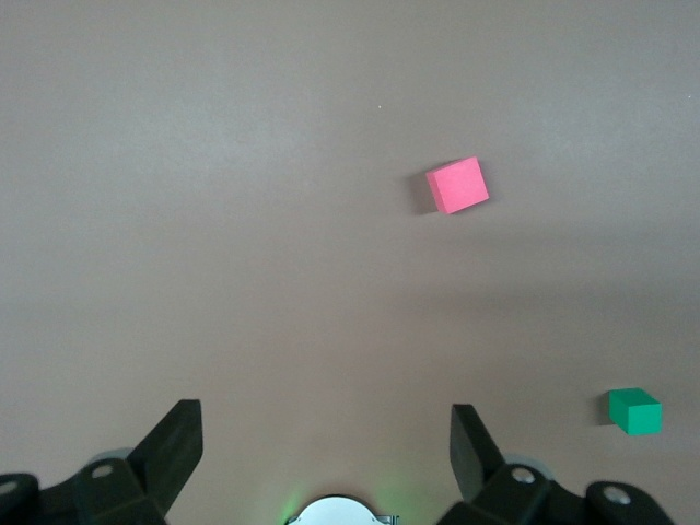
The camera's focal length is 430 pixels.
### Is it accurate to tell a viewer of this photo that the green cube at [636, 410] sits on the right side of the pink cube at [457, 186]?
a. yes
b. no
a.

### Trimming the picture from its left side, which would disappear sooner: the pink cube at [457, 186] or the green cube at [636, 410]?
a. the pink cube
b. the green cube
a.

